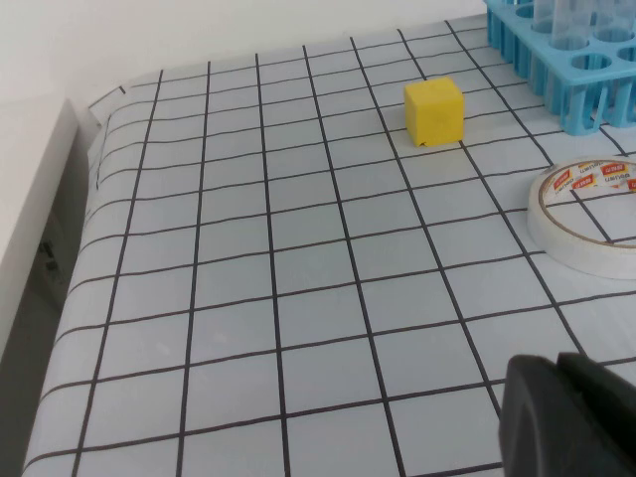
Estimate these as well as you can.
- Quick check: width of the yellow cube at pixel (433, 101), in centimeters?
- Probably around 4.6 centimeters.
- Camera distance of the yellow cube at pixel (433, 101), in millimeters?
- Around 448 millimeters.
